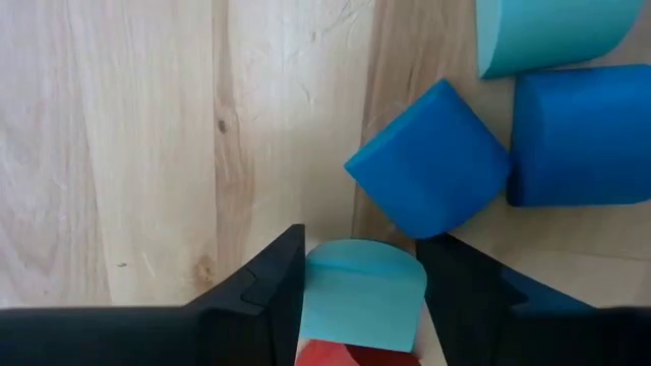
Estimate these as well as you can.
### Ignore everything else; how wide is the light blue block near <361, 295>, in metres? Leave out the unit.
0.034

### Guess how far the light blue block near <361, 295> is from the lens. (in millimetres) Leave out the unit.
95

